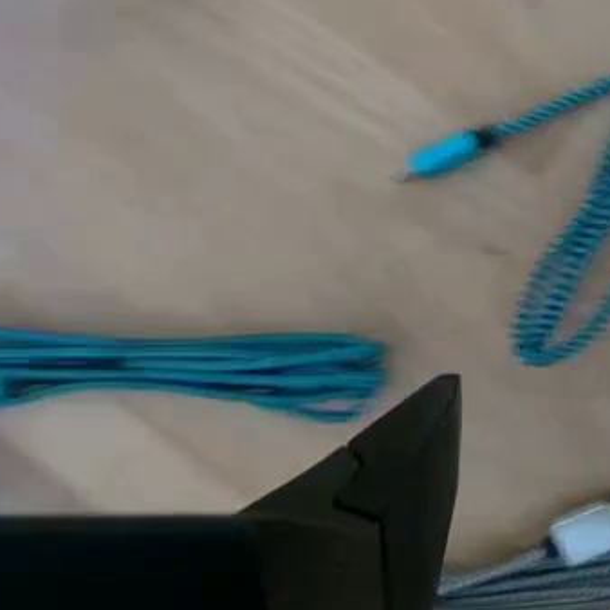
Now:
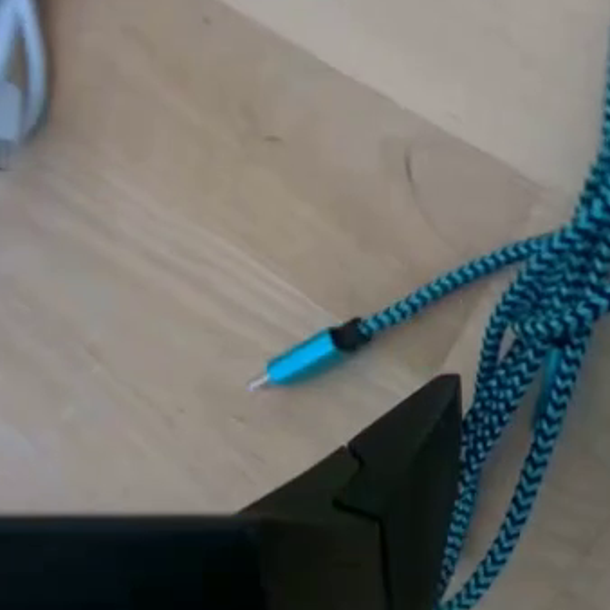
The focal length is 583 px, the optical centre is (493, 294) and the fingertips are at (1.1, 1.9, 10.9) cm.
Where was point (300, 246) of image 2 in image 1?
[430, 54]
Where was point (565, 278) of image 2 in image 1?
out of view
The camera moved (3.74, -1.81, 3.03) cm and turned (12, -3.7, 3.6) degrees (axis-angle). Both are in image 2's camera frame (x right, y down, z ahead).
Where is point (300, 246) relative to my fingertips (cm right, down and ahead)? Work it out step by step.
In image 1: (430, 54)
Lens distortion: small
With the camera's turn undone = (430, 54) rotated by (-12, 3.7, -3.6) degrees = (460, 191)
Disparity in x = 460 - 300 = 160 px
Pixels from centre = 460 - 493 = -33 px
Depth = (focal length * move right - pixels from centre * move ahead) / disparity = (583 * 3.74 - (-33) * 3.03) / 160 = (2180.42 - (-99.99)) / 160 = 2280.41 / 160 = 14.3 cm
Right of the camera = (x - centre x) * depth / focal length = (300 - 493) * 14.3 / 583 = -4.7 cm
Down from the camera = (y - centre y) * depth / focal length = (246 - 294) * 14.3 / 583 = -1.2 cm
Offset = (right, down, depth) - fingertips = (-4.7, -1.2, 14.3) - (1.1, 1.9, 10.9) = (-5.8, -3.1, 3.4) cm
Would closing now pinch that exact spot? no
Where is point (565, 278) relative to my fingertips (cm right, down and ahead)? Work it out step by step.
In image 1: out of view, so can't triangulate
Depth: about 11.6 cm
Right of the camera = (x - centre x) * depth / focal length = (565 - 493) * 11.6 / 583 = 1.4 cm
Down from the camera = (y - centre y) * depth / focal length = (278 - 294) * 11.6 / 583 = -0.3 cm
Offset = (right, down, depth) - fingertips = (1.4, -0.3, 11.6) - (1.1, 1.9, 10.9) = (0.3, -2.2, 0.7) cm
Would closing now pinch that exact spot? maybe
